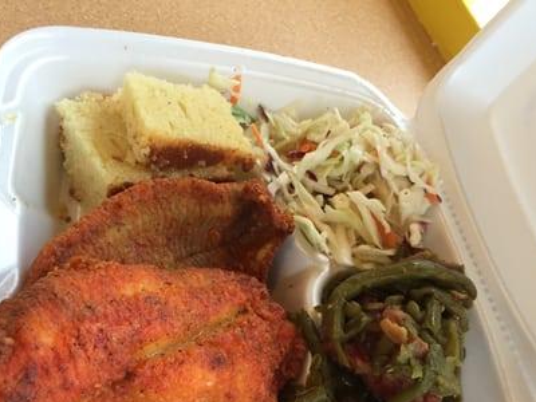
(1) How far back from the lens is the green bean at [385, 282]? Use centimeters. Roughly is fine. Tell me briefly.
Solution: The distance from the camera to the green bean at [385, 282] is 48 cm.
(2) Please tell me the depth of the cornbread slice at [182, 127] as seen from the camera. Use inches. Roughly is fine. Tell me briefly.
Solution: Relative to the camera, the cornbread slice at [182, 127] sits at a depth of 19 in.
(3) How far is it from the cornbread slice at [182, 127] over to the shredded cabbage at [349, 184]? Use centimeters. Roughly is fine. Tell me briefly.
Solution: Going straight from the cornbread slice at [182, 127] to the shredded cabbage at [349, 184] covers 10 cm.
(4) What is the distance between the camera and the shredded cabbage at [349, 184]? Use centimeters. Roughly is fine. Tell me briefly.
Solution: From the lens, the shredded cabbage at [349, 184] is about 54 cm away.
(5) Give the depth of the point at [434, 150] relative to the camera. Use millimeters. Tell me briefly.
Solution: The point at [434, 150] sits 549 mm from the camera.
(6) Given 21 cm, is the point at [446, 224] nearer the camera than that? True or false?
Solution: false
